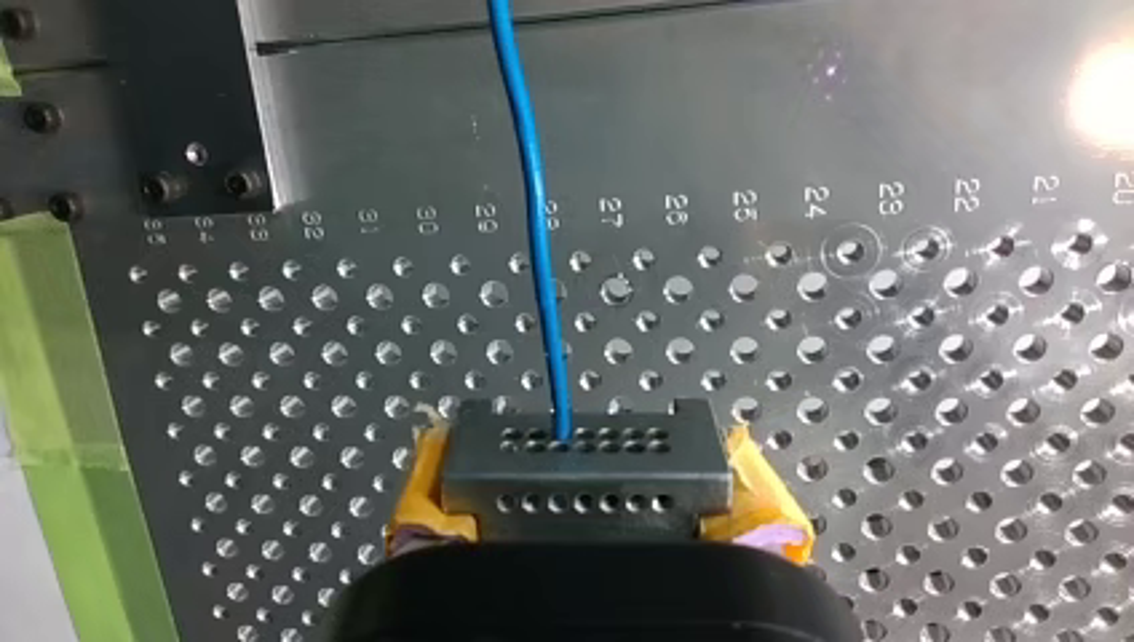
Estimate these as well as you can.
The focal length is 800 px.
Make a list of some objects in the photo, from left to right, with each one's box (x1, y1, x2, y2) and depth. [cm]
- green tape strip: [0, 214, 177, 642], 31.5 cm
- green tape strip: [0, 40, 21, 96], 27.3 cm
- black screw: [21, 102, 64, 134], 27.4 cm
- black screw: [48, 193, 83, 222], 28.2 cm
- black metal bracket: [99, 0, 273, 217], 25.8 cm
- black screw: [139, 171, 187, 203], 26.8 cm
- black screw: [225, 169, 265, 201], 25.8 cm

